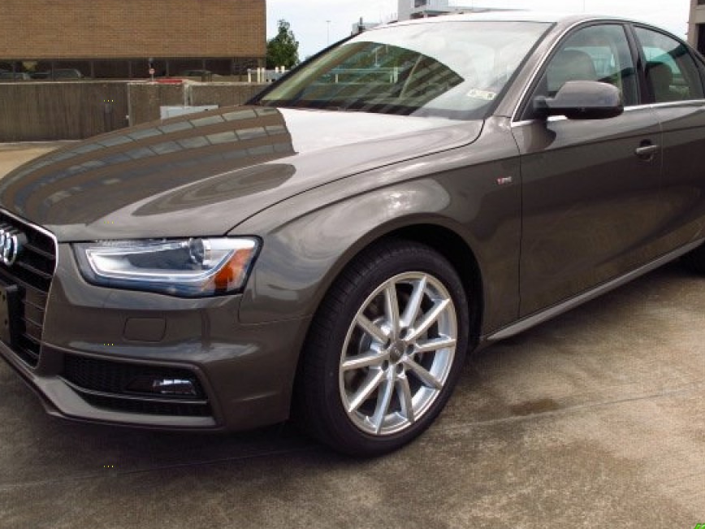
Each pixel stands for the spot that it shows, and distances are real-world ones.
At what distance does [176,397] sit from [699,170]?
3282mm

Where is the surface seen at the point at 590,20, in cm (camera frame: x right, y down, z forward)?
(116, -119, 386)

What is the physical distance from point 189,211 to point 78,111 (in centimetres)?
1185

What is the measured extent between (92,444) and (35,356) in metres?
0.51

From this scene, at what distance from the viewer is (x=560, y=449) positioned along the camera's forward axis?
293 cm

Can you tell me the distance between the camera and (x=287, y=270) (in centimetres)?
241

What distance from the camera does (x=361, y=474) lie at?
2760 millimetres

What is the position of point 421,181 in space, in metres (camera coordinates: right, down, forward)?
(0.25, -0.29, 2.81)

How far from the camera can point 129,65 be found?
2681cm

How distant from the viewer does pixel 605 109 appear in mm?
3234

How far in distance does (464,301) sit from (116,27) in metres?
25.9

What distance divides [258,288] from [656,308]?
2.95 m

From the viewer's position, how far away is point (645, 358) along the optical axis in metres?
3.79

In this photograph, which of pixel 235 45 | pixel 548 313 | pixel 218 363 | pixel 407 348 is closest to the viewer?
pixel 218 363

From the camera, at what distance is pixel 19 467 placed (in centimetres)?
281

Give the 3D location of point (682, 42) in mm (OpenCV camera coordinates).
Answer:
(1966, -1320, 4682)

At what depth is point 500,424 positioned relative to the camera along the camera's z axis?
3.13m

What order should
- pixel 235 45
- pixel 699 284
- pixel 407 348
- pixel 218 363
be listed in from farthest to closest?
pixel 235 45 → pixel 699 284 → pixel 407 348 → pixel 218 363

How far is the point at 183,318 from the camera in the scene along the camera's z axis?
2.33 m

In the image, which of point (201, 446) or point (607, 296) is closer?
point (201, 446)

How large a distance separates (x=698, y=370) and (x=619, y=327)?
1.98 feet

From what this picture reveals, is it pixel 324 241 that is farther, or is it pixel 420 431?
pixel 420 431

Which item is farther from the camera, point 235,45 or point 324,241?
point 235,45
